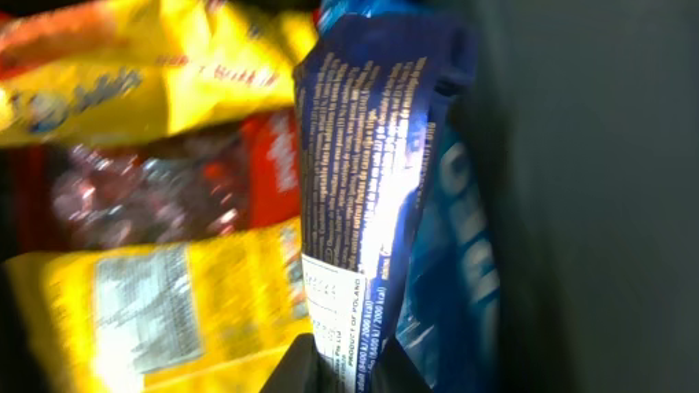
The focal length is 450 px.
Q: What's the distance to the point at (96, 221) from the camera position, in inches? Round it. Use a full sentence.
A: Along the camera's viewing axis, the point at (96, 221) is 6 inches out.
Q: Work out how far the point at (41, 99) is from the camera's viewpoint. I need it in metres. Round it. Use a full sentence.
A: The camera is separated from the point at (41, 99) by 0.12 metres.
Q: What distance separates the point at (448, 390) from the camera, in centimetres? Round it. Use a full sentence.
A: From the viewpoint of this photo, the point at (448, 390) is 15 centimetres away.
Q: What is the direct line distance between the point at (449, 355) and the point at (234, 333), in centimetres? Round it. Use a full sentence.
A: The direct distance between the point at (449, 355) and the point at (234, 333) works out to 7 centimetres.
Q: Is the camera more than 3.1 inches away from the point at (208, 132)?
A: yes
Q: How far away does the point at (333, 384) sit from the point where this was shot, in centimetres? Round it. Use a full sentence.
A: In camera coordinates, the point at (333, 384) has a depth of 8 centimetres.
